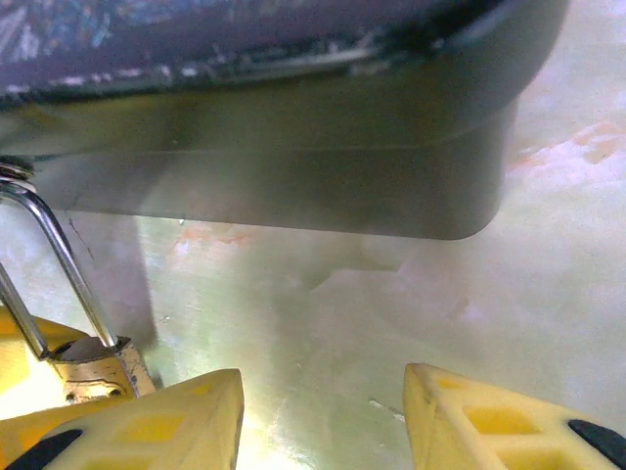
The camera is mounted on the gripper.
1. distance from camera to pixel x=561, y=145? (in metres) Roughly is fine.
Depth: 0.10 m.
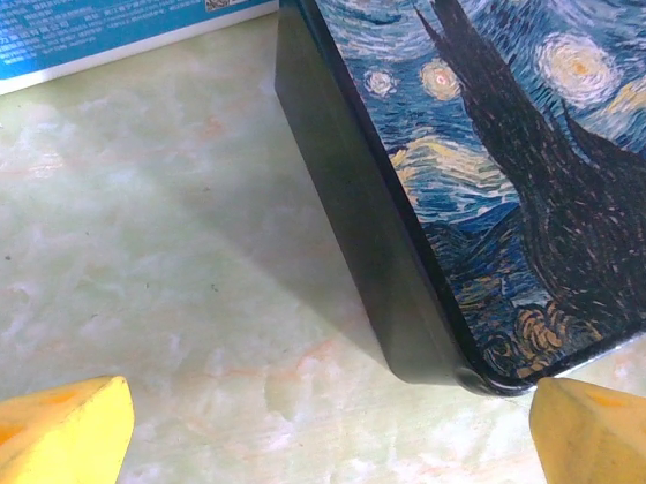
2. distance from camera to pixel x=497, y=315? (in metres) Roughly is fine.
Depth: 0.13 m.
